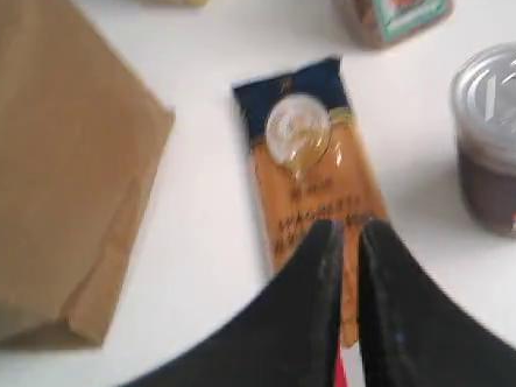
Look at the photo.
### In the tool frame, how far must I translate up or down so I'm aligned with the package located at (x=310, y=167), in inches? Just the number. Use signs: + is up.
-3.9

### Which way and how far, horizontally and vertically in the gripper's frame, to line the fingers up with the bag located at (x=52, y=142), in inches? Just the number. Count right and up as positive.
(-6.8, -2.2)

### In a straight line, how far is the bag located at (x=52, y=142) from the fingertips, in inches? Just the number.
11.4

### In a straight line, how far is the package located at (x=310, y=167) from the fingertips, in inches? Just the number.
11.8

